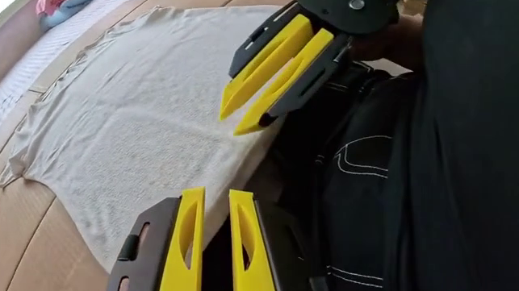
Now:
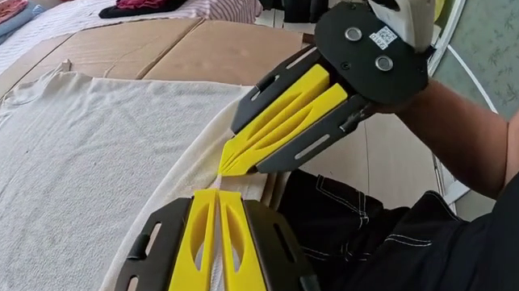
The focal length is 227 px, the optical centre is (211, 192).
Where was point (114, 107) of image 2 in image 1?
[204, 22]
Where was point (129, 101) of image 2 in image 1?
[215, 18]
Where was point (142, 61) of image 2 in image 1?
[221, 0]
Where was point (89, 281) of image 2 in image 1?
[189, 90]
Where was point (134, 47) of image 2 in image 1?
out of view
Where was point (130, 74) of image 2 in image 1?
[213, 7]
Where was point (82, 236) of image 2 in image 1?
[186, 73]
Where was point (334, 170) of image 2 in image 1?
hidden
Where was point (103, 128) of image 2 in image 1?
[198, 31]
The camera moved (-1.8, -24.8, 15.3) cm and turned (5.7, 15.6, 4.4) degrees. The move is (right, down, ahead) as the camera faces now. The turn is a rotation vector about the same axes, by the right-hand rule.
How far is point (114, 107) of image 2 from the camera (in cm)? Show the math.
In image 1: (204, 22)
Lens distortion: too large to triangulate
Depth by eye ≈ 38.2 cm
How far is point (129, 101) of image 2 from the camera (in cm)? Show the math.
In image 1: (215, 18)
Lens distortion: too large to triangulate
Depth by eye ≈ 38.2 cm
